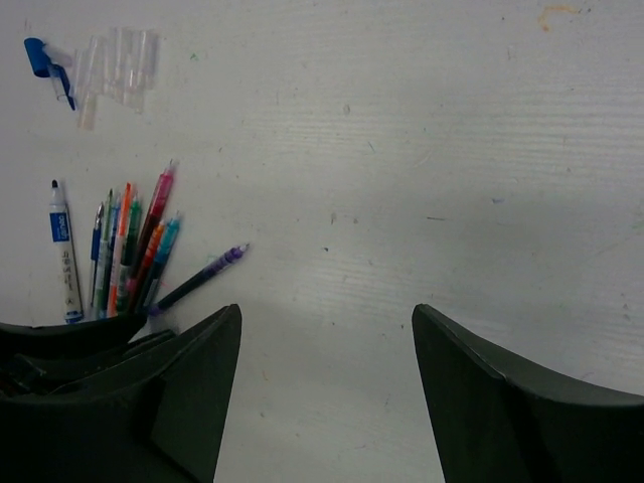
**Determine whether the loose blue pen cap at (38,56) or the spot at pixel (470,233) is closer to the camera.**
The spot at pixel (470,233)

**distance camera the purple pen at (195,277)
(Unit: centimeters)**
Approx. 30.6 cm

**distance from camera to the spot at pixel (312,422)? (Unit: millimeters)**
Approx. 274 mm

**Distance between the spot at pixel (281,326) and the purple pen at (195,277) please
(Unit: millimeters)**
Approx. 83 mm

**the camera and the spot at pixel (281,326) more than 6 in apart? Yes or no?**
Yes

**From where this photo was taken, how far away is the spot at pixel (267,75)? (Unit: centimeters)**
Approx. 25.4 cm

